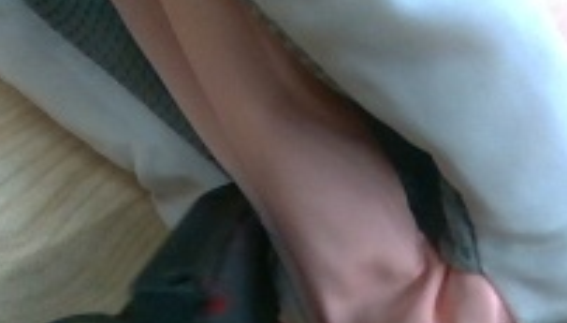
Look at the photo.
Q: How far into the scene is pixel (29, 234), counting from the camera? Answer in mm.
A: 109 millimetres
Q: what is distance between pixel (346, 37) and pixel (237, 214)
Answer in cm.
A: 3.3 centimetres
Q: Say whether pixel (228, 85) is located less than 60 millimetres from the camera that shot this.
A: no
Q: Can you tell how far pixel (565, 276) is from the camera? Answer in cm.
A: 7.2 centimetres
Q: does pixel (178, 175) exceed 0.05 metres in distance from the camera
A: yes
